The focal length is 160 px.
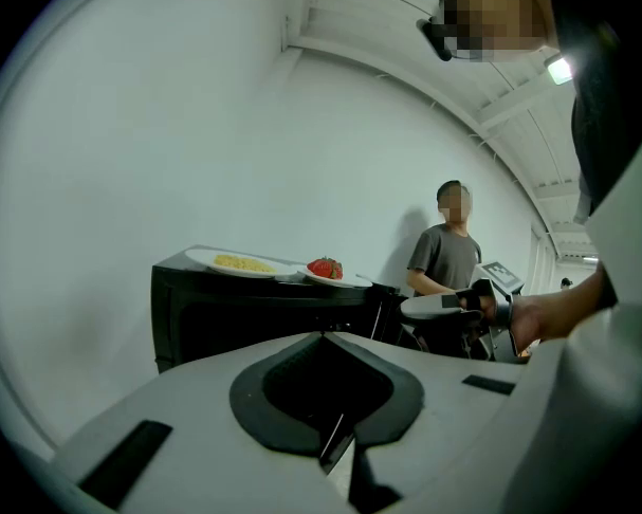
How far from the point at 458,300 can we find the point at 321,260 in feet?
0.70

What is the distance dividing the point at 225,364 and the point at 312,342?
5.2cm

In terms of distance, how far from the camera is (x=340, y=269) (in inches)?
11.46

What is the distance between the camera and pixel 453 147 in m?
1.07

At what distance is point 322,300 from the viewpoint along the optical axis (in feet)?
0.78

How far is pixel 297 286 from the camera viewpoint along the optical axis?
0.692 feet

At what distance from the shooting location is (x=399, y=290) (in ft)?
0.96

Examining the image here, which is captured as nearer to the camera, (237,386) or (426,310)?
(237,386)

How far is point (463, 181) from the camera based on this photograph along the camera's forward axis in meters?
1.10

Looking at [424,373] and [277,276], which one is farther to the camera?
[277,276]

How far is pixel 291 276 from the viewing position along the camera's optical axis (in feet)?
0.78

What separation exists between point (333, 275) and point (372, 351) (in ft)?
0.63

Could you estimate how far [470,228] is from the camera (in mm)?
1115

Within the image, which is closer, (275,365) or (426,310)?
(275,365)

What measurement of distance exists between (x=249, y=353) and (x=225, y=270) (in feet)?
0.37

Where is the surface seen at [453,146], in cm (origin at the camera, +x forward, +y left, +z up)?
(107.5, -128.2, 107.0)

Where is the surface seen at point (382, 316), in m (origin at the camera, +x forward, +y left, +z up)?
(0.317, -0.131, -0.129)

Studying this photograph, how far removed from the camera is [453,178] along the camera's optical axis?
3.502ft

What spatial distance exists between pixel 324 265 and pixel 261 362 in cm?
20.8

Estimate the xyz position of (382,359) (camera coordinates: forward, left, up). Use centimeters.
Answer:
(7.1, -3.2, -5.3)

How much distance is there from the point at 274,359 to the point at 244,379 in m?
0.02
